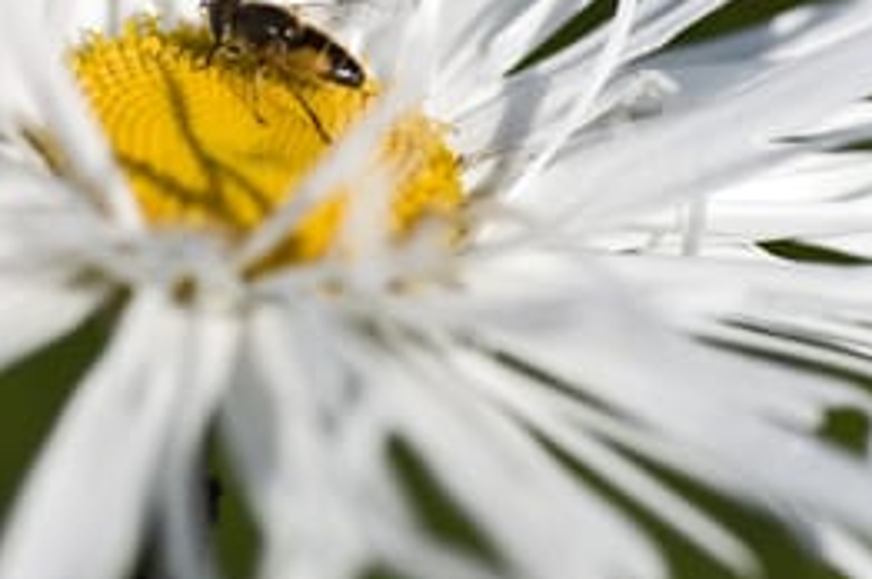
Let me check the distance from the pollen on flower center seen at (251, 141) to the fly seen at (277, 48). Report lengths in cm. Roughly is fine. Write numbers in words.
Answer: one centimetre
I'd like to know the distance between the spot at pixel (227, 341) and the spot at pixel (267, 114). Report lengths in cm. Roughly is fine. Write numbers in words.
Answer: three centimetres
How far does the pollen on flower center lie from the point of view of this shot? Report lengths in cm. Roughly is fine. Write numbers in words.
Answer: twenty-three centimetres
